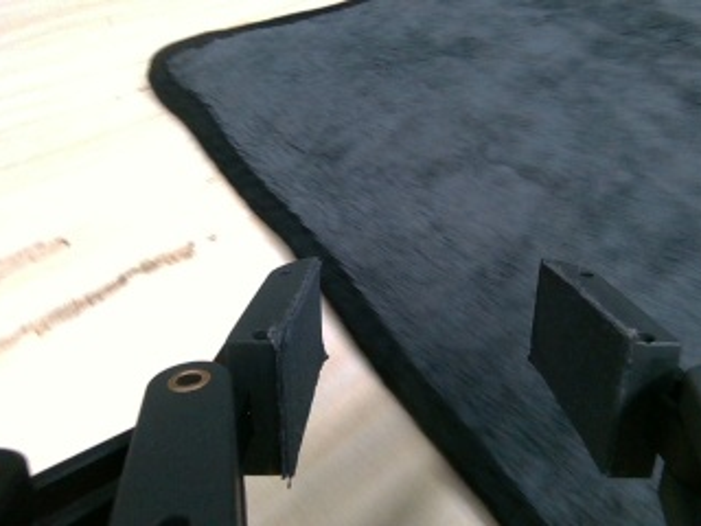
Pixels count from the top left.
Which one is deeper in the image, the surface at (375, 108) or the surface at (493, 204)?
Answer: The surface at (375, 108).
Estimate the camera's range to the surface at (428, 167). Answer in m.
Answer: 0.179 meters.
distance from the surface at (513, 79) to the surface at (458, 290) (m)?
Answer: 0.121 meters.
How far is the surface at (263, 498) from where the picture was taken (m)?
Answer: 0.115 meters.
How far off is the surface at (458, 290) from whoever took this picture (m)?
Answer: 0.149 meters.
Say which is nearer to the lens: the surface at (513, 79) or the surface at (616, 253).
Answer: The surface at (616, 253).
